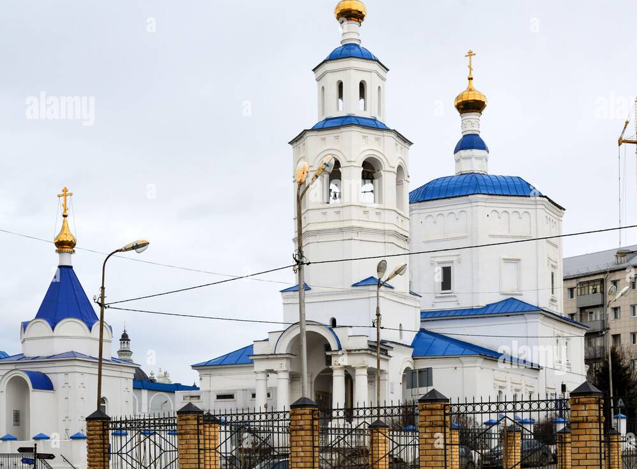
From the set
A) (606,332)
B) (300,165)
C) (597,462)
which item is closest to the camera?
(597,462)

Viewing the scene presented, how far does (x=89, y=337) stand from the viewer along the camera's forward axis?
133 ft

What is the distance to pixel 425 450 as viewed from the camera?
16.9 m

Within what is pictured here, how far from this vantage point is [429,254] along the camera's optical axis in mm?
49224

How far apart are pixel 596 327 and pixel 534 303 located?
75.2 feet

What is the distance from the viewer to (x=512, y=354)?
46105 millimetres

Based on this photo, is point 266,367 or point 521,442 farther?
point 266,367

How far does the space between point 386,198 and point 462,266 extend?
9955 millimetres

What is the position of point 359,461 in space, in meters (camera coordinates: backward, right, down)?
(-20.57, 0.77, 4.27)

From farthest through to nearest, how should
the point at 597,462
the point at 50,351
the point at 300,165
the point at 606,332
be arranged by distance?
the point at 50,351, the point at 606,332, the point at 300,165, the point at 597,462

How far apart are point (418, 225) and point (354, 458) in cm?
3033

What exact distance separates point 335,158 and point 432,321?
11.3 metres

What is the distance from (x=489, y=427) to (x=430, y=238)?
103 ft

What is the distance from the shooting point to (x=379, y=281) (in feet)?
85.5

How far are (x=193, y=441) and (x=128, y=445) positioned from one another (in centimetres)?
907

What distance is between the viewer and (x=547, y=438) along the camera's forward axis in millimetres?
24413

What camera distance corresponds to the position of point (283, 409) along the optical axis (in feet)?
118

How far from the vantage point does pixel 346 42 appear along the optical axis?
134 ft

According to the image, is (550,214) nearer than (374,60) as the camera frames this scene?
No

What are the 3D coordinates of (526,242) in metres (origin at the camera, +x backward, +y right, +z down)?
(-49.83, 9.55, 0.37)

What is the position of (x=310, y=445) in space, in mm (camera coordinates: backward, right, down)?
(-17456, -131, 3359)

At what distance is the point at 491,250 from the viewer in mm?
48409

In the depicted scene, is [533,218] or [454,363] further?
[533,218]
